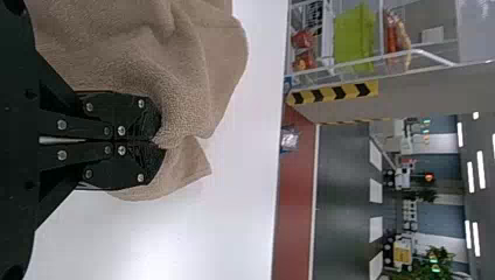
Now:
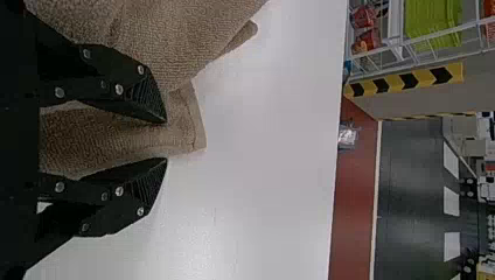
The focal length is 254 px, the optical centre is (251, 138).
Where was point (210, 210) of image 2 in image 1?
[198, 221]
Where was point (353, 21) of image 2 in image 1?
[293, 42]
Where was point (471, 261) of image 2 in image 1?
[390, 240]
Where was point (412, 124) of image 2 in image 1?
[344, 125]
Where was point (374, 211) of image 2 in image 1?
[313, 204]
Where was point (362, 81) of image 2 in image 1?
[302, 91]
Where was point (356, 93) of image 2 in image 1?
[297, 101]
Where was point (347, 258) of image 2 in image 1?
[290, 247]
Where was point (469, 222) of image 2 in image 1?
[389, 207]
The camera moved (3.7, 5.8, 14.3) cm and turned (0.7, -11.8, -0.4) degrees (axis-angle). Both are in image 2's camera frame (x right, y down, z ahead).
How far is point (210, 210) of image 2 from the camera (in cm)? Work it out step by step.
Match in image 1: (198, 221)
Lens distortion: small
Without the rotation = (198, 221) rotated by (-0.7, 11.8, 0.4) degrees = (250, 222)
Parallax in x = 250 - 210 = 40 px
Pixels from centre = 250 - 251 = -1 px
Depth = (focal length * move right - pixels from centre * move ahead) / parallax = (254 * 3.7 - (-1) * 14.3) / 40 = (939.8 - (-14.3)) / 40 = 954.1 / 40 = 23.9 cm
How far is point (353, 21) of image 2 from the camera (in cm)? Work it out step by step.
Match in image 1: (293, 42)
Lens distortion: small
Without the rotation = (293, 42) rotated by (-0.7, 11.8, 0.4) degrees = (350, 41)
Parallax in y = 41 - 21 = 20 px
Pixels from centre = 41 - 138 = -97 px
Depth = (focal length * move down - pixels from centre * move ahead) / parallax = (254 * 5.8 - (-97) * 14.3) / 20 = (1473.2 - (-1387.1)) / 20 = 2860.3 / 20 = 143.0 cm
